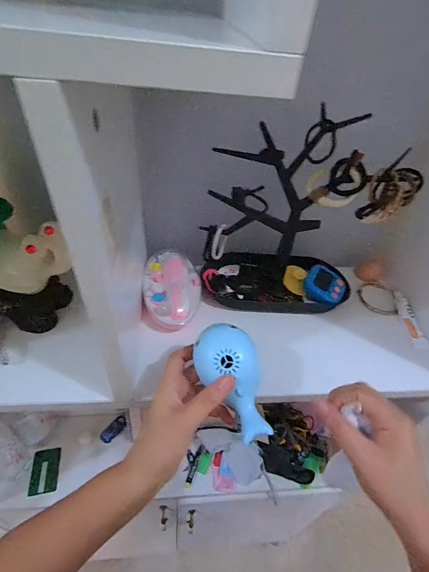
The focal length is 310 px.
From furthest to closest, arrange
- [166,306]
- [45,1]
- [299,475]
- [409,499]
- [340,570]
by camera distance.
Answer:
[340,570] > [299,475] > [166,306] > [409,499] > [45,1]

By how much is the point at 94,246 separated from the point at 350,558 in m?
1.479

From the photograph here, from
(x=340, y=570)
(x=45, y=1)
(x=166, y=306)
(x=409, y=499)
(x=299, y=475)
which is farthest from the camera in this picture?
(x=340, y=570)

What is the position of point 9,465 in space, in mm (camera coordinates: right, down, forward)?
(-408, 358, 624)

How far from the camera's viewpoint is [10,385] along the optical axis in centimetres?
35.4

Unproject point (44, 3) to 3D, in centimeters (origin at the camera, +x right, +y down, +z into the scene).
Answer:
(-12.0, -20.0, 22.2)

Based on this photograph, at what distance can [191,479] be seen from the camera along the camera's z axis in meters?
0.671

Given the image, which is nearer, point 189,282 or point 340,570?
point 189,282

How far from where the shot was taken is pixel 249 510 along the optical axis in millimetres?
1253

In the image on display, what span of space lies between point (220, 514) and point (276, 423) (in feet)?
2.609

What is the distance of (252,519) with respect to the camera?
1246 mm

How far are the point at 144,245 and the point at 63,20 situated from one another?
25.8cm

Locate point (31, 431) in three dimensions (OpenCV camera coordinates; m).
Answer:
(-0.376, 0.300, 0.646)

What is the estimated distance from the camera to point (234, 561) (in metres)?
1.184

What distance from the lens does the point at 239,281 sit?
49.8 cm

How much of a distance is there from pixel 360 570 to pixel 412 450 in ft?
4.163

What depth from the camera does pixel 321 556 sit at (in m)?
1.170

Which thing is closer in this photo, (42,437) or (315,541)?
(42,437)

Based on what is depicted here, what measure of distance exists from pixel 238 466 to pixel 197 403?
497mm

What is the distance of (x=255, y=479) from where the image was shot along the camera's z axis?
680mm

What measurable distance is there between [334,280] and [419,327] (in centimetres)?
14.1

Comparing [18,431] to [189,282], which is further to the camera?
[18,431]

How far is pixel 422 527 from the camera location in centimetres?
24.9
